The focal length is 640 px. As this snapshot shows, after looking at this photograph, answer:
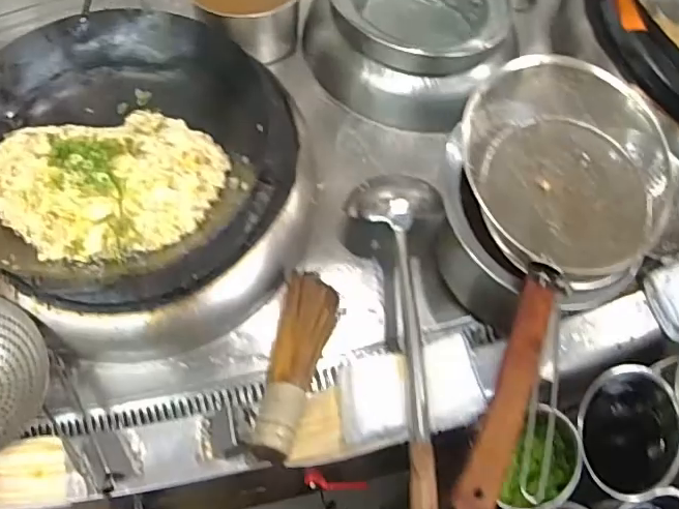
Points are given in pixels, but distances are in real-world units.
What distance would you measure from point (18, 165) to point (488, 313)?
671 mm

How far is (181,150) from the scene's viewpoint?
78.9cm

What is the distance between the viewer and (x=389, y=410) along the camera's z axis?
70.0 cm

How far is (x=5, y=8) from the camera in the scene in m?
1.11

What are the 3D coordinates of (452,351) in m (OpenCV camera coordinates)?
(0.136, 0.112, 0.741)

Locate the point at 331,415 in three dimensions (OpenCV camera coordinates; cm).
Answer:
(-0.4, 19.1, 75.5)

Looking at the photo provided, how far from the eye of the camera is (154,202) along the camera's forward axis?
0.74m

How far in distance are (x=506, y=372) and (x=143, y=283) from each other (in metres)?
0.42

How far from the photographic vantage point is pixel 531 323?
2.171ft

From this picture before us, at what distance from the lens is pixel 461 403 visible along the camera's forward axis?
718mm

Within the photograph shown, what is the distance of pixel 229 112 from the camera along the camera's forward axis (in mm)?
761

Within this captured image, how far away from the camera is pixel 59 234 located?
716mm

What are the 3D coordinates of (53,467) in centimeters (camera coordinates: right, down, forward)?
(-32.6, 25.9, 67.4)

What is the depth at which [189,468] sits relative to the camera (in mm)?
697
